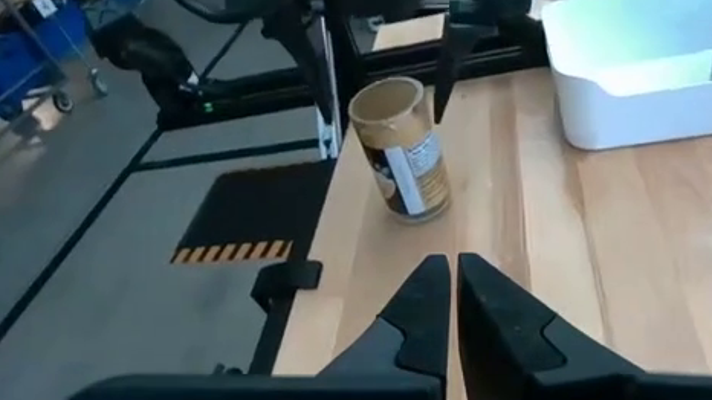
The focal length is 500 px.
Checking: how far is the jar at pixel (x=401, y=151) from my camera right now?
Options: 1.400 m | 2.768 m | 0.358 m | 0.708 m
0.358 m
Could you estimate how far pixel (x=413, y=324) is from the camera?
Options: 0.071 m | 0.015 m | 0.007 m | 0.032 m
0.071 m
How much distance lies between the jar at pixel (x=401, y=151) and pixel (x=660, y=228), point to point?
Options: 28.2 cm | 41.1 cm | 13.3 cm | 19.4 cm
19.4 cm
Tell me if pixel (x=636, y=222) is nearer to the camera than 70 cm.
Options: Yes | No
Yes
